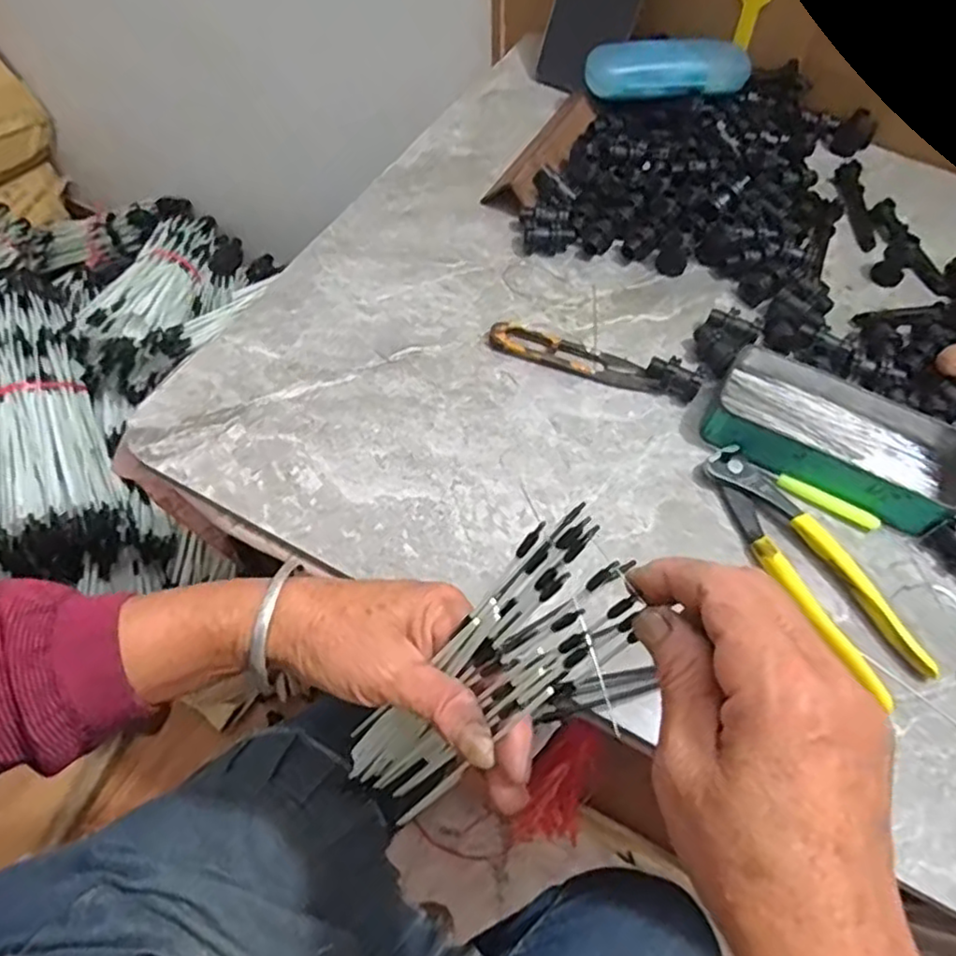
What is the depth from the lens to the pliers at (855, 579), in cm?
39.6
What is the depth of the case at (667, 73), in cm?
60.1
